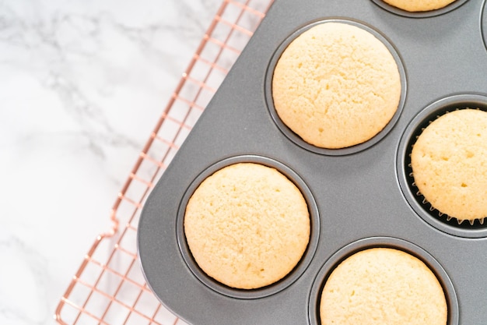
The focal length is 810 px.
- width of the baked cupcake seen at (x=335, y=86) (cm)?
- Looks like 6.5 centimetres.
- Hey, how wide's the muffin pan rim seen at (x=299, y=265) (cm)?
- Probably around 7.4 centimetres.
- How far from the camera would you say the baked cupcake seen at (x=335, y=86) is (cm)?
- 41.0 centimetres from the camera.
